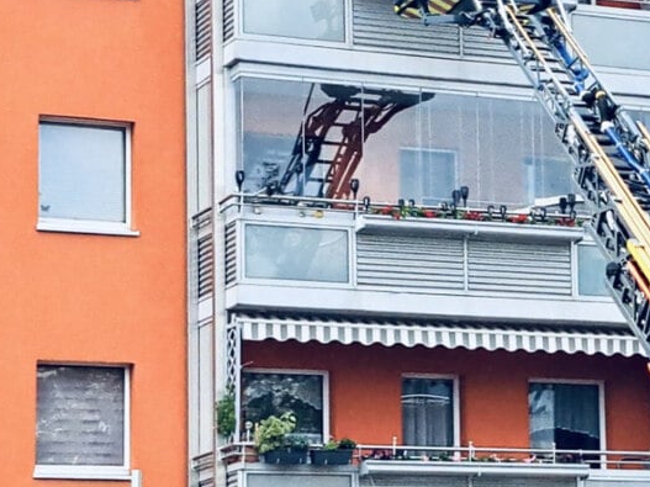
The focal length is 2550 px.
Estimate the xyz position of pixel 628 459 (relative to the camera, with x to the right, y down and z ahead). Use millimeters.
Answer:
(3947, 2807, 33213)

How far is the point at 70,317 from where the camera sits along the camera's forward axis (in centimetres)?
3075

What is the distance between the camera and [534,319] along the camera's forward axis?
3194 centimetres

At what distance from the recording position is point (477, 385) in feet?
108

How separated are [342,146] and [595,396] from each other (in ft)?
16.5

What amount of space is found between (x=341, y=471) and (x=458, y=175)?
4.25 metres

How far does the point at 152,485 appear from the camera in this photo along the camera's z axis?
101 ft

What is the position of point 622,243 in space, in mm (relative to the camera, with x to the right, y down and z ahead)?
(3076, 0, 26372)

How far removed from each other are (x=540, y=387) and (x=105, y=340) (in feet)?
20.1

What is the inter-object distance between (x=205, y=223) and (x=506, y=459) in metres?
4.88

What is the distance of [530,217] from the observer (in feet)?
105

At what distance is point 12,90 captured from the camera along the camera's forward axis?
31.0 meters

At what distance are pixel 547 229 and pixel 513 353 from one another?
210 centimetres

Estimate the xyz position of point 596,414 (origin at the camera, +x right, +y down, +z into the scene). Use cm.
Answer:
(359, 227, 3373)

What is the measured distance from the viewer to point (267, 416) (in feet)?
104

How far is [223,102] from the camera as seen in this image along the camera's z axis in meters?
31.3

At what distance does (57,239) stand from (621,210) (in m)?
7.81

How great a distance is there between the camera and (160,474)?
30964 mm
